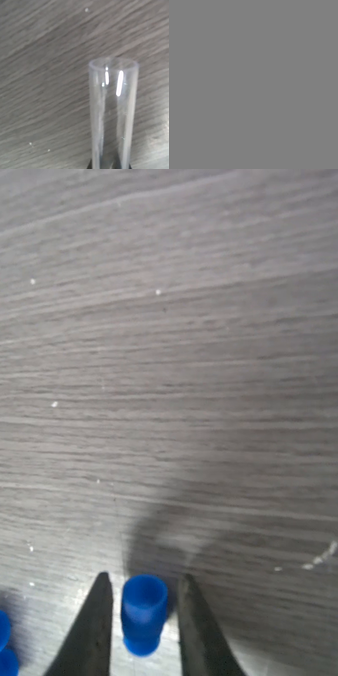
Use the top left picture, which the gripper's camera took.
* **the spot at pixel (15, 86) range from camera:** 91 millimetres.
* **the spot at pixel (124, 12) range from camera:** 66 millimetres.
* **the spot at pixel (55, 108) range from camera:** 90 millimetres.
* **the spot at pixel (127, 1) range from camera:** 64 millimetres.
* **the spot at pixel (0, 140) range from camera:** 108 millimetres.
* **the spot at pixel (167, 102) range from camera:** 72 millimetres.
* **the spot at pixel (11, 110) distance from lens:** 97 millimetres.
